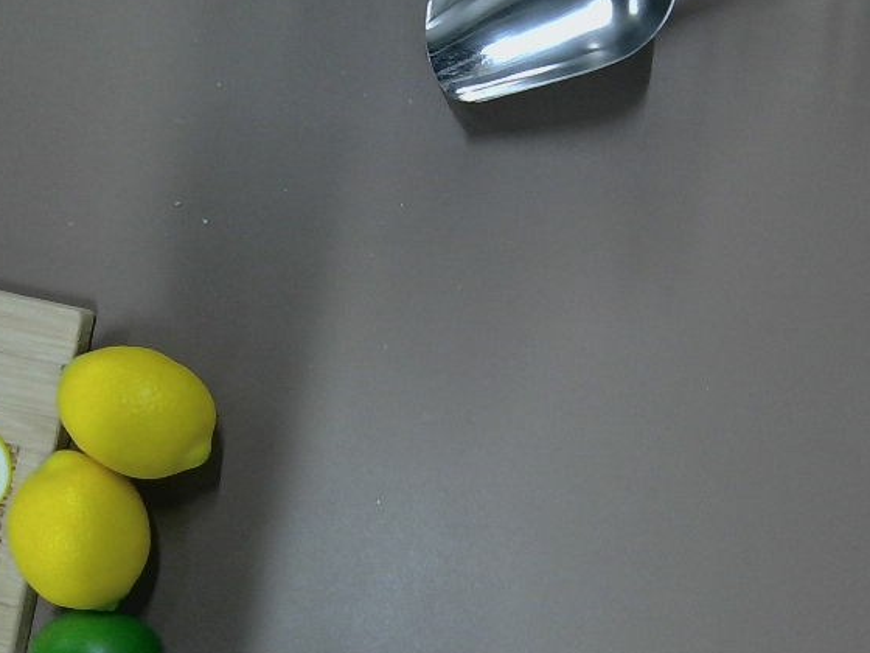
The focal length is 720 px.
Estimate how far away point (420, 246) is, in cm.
43.9
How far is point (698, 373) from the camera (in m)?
0.44
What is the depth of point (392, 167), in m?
0.44
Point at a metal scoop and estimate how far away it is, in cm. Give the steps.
Pixel: (511, 30)
Edges: (426, 34), (654, 34)
Apparent span = 654 − 426 = 228 px
True span ≈ 13.2 cm
Depth = focal length × true span ÷ apparent span = 720 × 13.2 ÷ 228 = 41.7 cm
